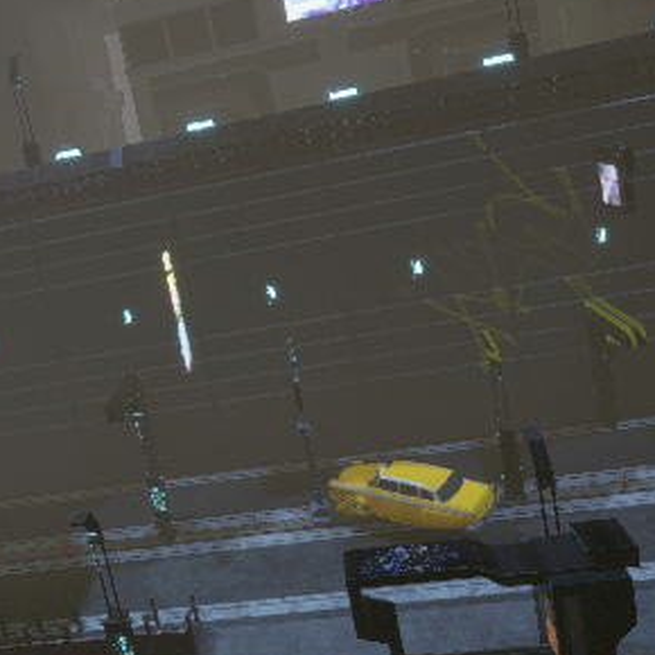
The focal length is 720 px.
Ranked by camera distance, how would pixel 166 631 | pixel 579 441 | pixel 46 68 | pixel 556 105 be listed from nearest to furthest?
pixel 166 631 < pixel 556 105 < pixel 579 441 < pixel 46 68

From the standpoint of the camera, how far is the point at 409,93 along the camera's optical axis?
27607mm

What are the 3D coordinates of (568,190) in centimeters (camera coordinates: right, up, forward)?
(851, 515, 2811)

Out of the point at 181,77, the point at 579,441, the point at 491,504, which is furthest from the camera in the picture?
the point at 181,77

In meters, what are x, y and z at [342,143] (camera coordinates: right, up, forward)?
(0.44, 7.18, 27.90)

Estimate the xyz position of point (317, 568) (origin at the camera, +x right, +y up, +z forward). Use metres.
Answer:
(-0.54, -7.43, 23.90)

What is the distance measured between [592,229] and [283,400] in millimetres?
13326

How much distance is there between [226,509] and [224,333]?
6755mm

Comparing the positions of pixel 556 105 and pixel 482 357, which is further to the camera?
pixel 482 357

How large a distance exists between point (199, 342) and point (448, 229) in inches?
418

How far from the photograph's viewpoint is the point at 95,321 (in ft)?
95.1

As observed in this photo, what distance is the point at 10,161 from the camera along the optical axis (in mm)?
41067

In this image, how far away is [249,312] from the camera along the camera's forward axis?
29.1 m

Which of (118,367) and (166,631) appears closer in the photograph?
(166,631)

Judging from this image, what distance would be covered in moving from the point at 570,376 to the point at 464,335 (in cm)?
434

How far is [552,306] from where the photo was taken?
29.3 meters

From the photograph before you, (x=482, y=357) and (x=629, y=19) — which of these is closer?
(x=482, y=357)

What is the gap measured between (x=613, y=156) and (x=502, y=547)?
14.4m

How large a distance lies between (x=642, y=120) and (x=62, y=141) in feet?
113

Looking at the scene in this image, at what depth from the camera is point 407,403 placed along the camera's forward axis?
99.9 feet

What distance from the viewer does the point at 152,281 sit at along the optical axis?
28373 millimetres

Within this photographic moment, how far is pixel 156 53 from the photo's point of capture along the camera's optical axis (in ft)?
131

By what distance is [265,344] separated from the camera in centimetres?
2930
